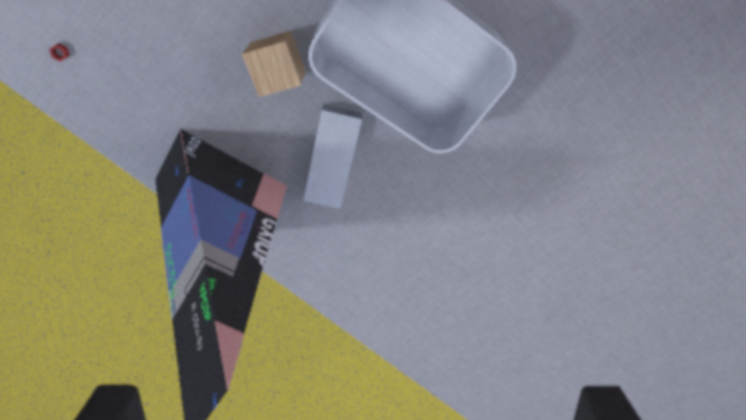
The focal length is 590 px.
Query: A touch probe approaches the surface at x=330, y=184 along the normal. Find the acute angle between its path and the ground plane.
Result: ~90 deg
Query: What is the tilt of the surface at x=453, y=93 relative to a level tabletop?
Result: ~0 deg
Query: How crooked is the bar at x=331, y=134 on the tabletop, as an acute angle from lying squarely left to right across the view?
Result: ~77 deg
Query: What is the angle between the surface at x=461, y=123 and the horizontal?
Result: ~90 deg
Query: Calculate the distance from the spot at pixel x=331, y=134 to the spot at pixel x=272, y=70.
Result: ~0.06 m
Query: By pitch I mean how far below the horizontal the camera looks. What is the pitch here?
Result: ~60 deg
